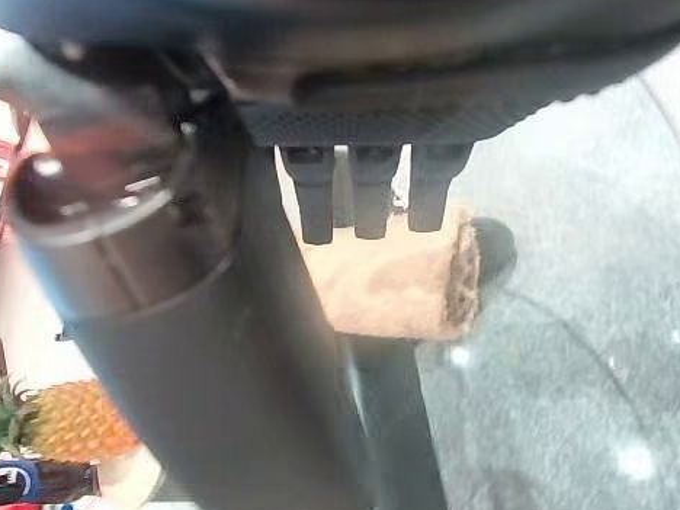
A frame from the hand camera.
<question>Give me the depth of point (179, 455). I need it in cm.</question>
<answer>Close to 7.2 centimeters.</answer>
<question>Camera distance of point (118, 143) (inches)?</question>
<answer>Roughly 2.0 inches from the viewpoint.</answer>
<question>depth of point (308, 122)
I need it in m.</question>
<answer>Depth: 0.065 meters.</answer>
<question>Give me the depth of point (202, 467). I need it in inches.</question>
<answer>The camera is 2.9 inches from point (202, 467).</answer>
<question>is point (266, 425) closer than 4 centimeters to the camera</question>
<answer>No.</answer>
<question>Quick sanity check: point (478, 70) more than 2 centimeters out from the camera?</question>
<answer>Yes.</answer>
